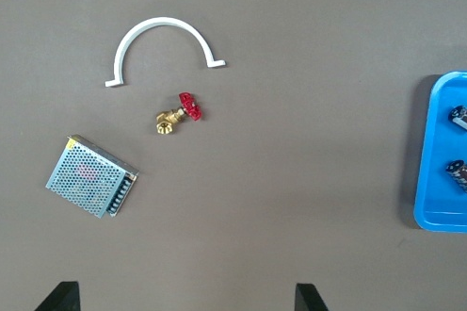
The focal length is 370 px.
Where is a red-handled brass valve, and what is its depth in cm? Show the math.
Position in the image: (168, 119)
Opposite edges: (157, 121), (196, 103)
Apparent size = sqrt((196 - 157)^2 + (121 - 103)^2) = 43 px
Physical size: about 7.3 cm
Distance = focal length * physical size / apparent size = 370 * 7.3 / 43 = 62.8 cm
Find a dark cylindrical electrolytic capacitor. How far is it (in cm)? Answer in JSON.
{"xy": [458, 170], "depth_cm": 59.7}
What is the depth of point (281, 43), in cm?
59.9
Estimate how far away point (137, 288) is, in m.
0.692
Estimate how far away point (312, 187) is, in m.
0.641
